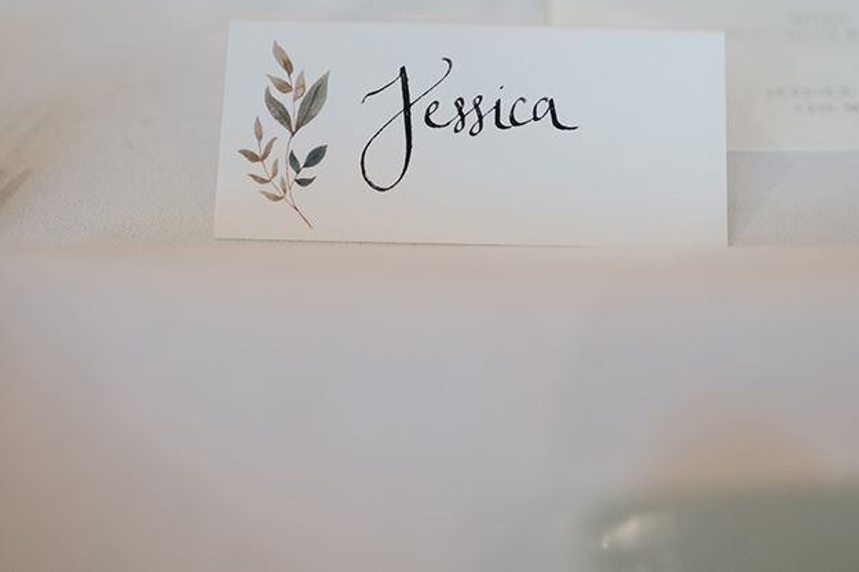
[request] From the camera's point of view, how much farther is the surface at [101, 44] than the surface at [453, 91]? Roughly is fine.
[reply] 5 cm
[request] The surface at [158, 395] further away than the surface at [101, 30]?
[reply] No
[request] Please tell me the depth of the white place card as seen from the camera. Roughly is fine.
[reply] 27 cm
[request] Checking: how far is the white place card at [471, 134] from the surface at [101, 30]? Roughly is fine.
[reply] 9 cm
